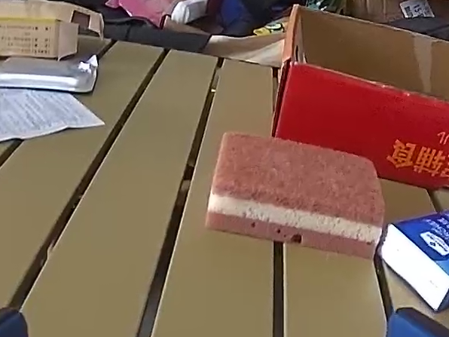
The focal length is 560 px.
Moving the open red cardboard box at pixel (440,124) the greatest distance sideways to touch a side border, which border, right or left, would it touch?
left
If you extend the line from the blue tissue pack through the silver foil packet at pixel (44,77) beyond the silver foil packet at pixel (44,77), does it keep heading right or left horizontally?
left
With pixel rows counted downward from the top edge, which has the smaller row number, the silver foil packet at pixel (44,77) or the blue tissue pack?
the silver foil packet
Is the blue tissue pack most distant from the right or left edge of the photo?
left
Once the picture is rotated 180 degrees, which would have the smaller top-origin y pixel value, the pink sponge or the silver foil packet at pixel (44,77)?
the pink sponge
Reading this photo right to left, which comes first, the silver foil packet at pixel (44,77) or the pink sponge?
the pink sponge
